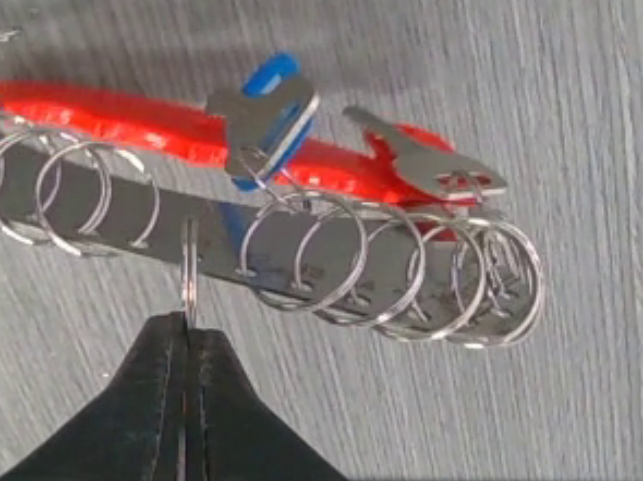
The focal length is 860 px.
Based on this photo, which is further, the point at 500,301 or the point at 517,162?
the point at 517,162

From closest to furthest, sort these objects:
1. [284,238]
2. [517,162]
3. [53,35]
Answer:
[284,238], [53,35], [517,162]

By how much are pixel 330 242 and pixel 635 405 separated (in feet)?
0.699

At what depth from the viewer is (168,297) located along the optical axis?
10.19 inches

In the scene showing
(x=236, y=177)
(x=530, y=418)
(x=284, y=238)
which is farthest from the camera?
(x=530, y=418)

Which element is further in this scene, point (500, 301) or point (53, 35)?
point (53, 35)

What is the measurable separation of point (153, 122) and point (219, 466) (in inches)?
4.71

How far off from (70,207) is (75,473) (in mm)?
74

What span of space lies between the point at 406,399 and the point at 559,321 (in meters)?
0.057

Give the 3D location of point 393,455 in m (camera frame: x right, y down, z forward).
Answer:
(0.024, 0.076, 0.308)

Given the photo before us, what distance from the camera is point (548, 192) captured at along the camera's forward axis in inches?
10.76

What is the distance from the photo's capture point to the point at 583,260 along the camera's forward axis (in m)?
0.288

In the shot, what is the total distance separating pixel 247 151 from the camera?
0.173 meters

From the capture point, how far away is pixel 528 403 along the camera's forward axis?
1.020 feet

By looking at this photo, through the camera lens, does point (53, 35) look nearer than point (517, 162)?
Yes

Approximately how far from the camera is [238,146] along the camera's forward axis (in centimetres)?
17.4

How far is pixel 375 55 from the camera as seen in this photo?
0.788ft

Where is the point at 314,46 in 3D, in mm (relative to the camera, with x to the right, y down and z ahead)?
(-2, -53, 235)

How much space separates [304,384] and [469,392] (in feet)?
0.194

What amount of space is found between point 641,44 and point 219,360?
19.0 centimetres

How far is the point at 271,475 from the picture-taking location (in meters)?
0.081

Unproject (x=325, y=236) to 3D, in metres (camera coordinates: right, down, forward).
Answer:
(0.000, -0.001, 0.150)

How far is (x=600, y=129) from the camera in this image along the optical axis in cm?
26.8
